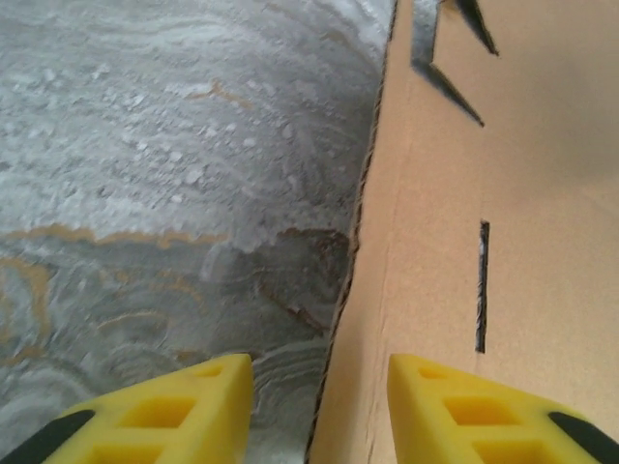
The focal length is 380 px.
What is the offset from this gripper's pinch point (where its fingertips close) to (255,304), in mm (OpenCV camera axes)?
(-19, -13, 21)

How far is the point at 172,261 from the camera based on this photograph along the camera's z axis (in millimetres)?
106

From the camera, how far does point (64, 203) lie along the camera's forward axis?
96mm

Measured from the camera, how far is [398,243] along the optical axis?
5.44 inches

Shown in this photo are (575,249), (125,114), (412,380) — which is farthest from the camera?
(575,249)

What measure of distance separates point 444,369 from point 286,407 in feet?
0.172

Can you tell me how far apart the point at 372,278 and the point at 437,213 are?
0.151 feet

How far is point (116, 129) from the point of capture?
107mm

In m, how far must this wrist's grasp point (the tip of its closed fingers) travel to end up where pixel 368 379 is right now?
0.032

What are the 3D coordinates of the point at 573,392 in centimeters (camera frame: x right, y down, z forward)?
(11.4, 7.1, 16.5)

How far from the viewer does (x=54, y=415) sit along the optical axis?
8.5 centimetres

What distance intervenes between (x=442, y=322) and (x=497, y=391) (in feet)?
0.234

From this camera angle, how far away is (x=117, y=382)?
3.64 inches

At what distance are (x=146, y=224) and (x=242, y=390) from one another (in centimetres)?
5.2

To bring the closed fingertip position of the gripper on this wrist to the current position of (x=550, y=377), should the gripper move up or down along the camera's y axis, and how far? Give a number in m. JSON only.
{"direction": "down", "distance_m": 0.027}

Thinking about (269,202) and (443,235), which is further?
(443,235)

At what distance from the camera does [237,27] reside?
0.135 meters

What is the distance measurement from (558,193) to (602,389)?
0.323ft

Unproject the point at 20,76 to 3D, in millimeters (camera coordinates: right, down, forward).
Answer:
(-77, -41, 99)

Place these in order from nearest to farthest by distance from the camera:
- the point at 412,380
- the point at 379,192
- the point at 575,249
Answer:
the point at 412,380 → the point at 379,192 → the point at 575,249

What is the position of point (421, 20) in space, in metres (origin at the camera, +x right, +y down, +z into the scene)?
(0.054, -0.107, 0.189)

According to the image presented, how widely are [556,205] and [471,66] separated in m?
0.086

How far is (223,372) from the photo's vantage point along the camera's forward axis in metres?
0.079

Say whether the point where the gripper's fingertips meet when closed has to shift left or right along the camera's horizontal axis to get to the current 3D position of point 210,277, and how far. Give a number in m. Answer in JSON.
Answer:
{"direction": "left", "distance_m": 0.031}

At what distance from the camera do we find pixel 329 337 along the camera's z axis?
0.122m

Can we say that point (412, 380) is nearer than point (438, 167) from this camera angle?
Yes

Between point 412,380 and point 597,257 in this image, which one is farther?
point 597,257
